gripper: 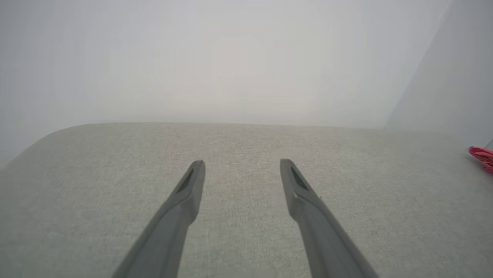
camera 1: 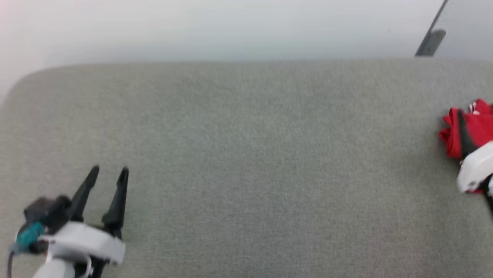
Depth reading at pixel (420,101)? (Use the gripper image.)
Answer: Around 25.2 in
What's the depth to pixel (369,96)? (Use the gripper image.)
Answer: Around 25.2 in
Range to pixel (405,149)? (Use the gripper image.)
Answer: Around 14.4 in
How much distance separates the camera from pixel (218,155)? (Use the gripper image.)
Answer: Around 11.9 in
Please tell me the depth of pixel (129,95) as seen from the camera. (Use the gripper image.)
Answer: Around 19.3 in
